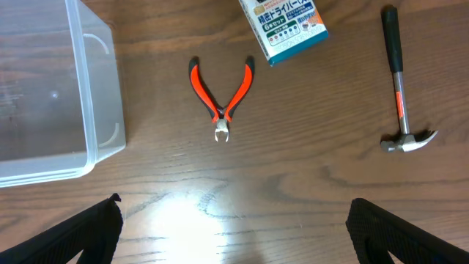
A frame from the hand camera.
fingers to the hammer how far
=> ~304 millimetres
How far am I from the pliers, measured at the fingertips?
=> ~221 millimetres
